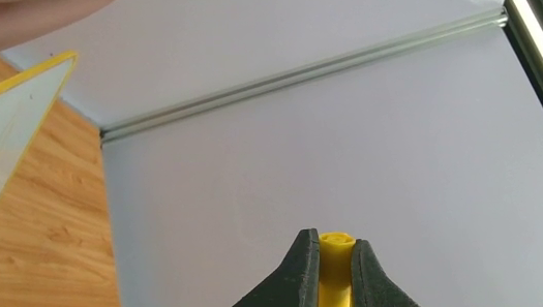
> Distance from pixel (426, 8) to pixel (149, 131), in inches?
Around 26.1 in, point to point.
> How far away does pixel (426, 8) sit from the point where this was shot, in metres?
Approximately 0.909 m.
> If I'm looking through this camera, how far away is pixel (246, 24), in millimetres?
The depth is 866 mm.
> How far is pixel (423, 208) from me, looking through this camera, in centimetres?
Close to 86.5 cm.
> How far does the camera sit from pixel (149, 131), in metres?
The depth is 1.072 m.
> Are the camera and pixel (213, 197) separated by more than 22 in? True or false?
True.
